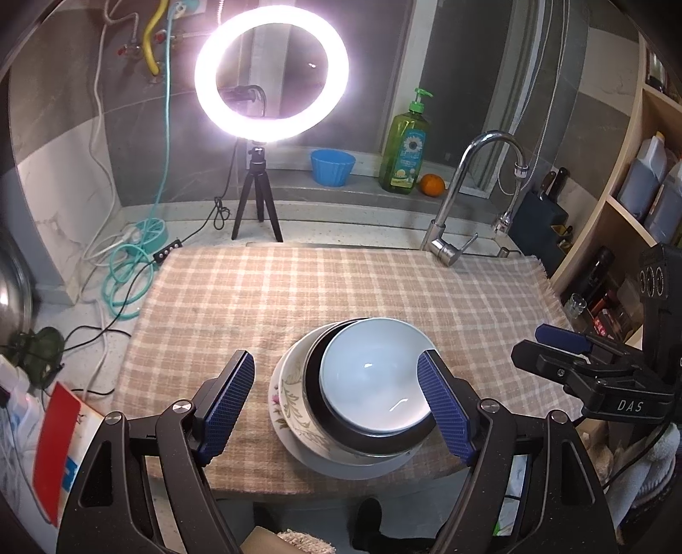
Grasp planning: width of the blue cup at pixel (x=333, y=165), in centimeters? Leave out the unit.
9.9
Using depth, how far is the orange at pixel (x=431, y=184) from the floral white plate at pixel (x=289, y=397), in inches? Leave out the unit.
24.7
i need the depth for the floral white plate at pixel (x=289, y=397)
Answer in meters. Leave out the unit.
0.264
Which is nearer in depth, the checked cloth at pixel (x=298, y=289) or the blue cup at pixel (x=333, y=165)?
checked cloth
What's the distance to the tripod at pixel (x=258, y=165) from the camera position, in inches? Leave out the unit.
17.5
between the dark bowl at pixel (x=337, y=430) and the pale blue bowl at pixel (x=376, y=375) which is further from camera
pale blue bowl
